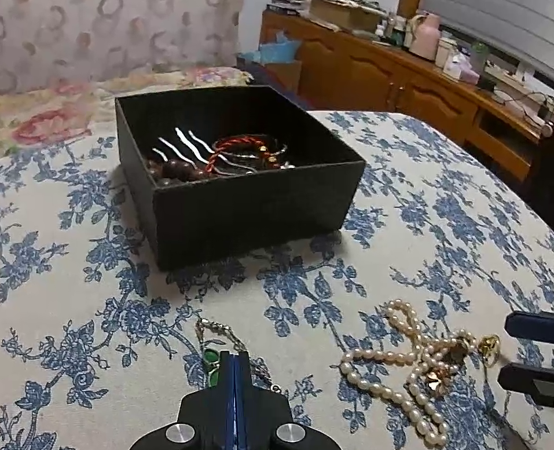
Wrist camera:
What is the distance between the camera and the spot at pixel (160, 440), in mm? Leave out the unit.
68
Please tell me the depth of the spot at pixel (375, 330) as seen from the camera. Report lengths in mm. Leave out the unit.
187
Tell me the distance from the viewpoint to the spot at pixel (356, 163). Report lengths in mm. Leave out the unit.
206
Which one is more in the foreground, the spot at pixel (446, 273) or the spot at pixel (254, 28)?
spot at pixel (446, 273)
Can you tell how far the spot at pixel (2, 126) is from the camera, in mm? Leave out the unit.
866
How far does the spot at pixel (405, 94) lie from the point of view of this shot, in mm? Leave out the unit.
1424
